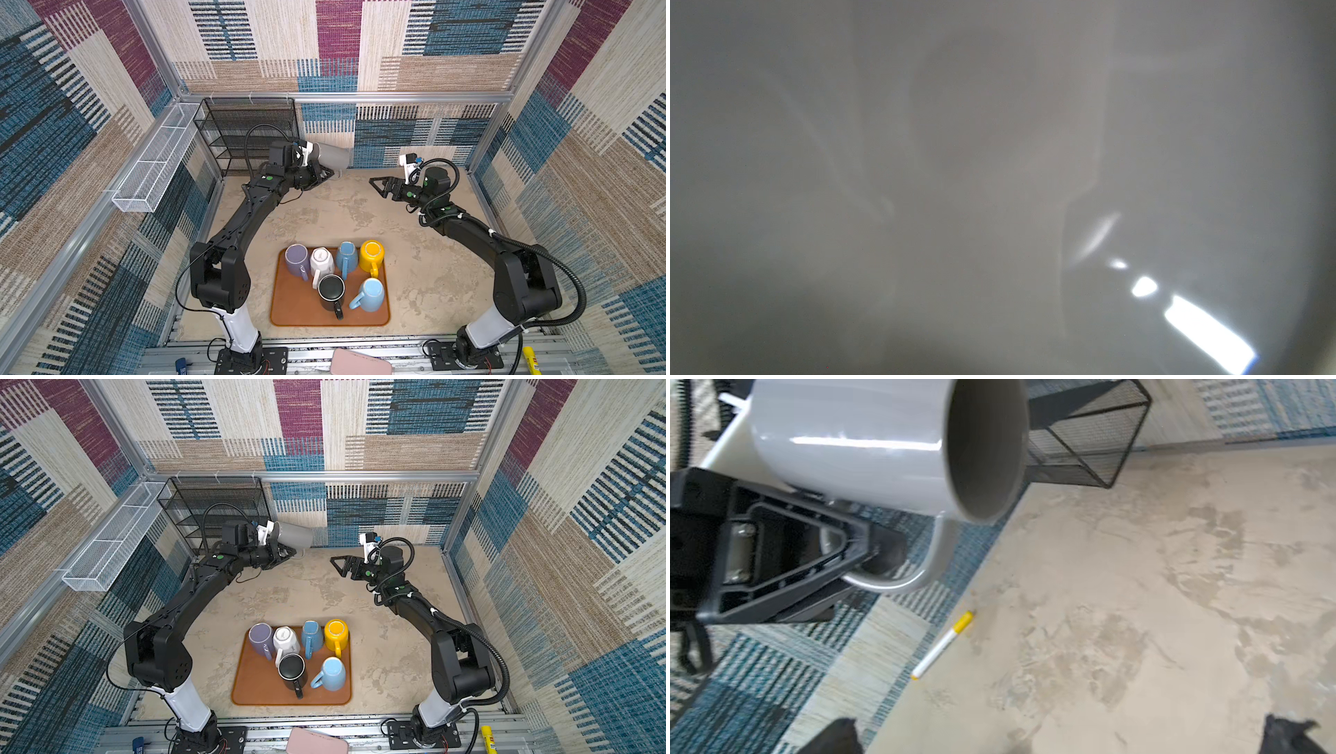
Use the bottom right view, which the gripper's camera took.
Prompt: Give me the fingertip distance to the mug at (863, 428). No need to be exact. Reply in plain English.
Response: Around 0.14 m, I'd say.

